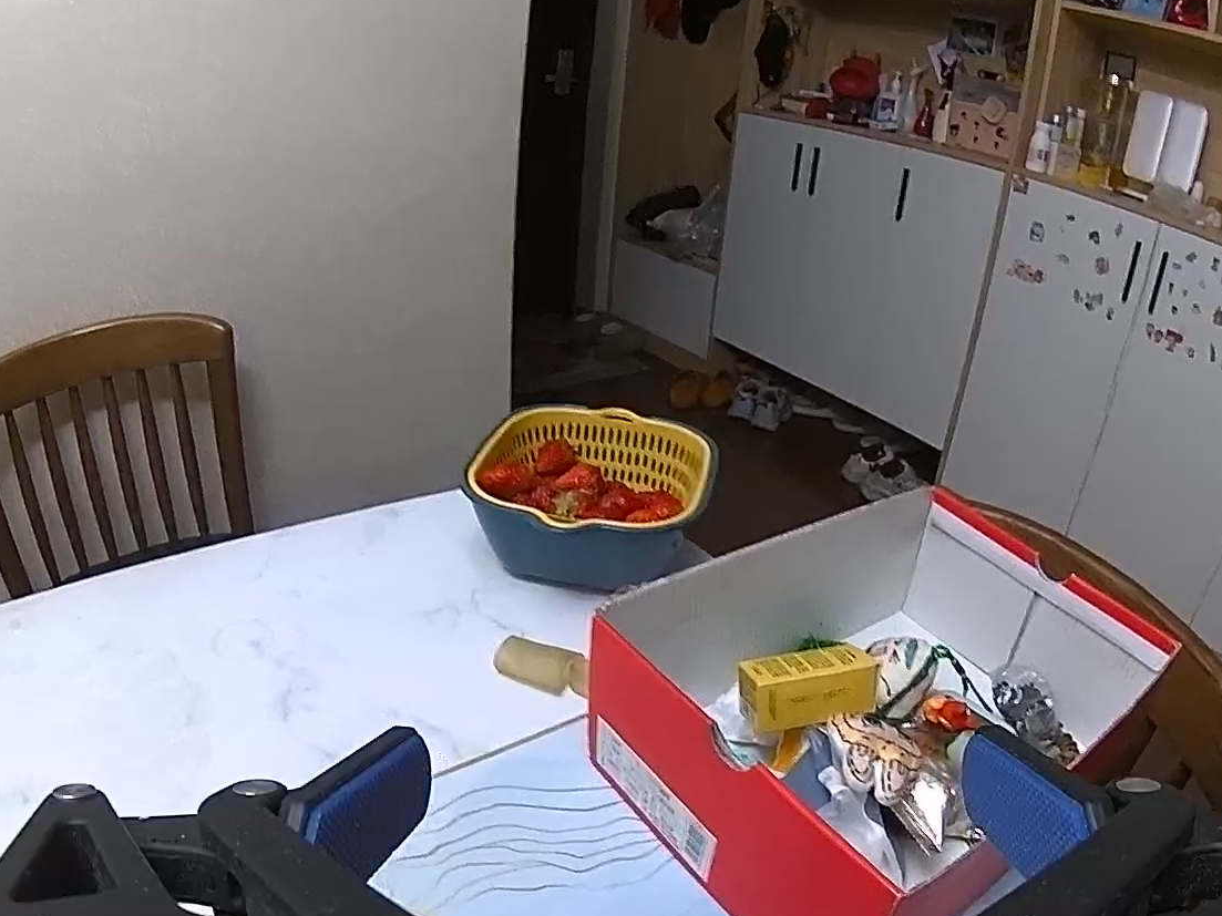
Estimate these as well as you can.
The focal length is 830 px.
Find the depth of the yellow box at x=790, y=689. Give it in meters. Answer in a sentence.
From where the picture was taken, the yellow box at x=790, y=689 is about 0.422 m away.

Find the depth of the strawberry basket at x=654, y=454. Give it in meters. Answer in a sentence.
From where the picture was taken, the strawberry basket at x=654, y=454 is about 0.667 m away.

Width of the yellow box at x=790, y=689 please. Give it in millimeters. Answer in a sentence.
The yellow box at x=790, y=689 is approximately 39 mm in width.

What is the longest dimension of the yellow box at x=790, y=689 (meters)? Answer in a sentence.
Lengthwise, the yellow box at x=790, y=689 comes in at around 0.074 m.

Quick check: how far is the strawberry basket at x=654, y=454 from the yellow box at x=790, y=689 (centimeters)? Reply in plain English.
Straight-line distance, the strawberry basket at x=654, y=454 to the yellow box at x=790, y=689: 29.7 cm.

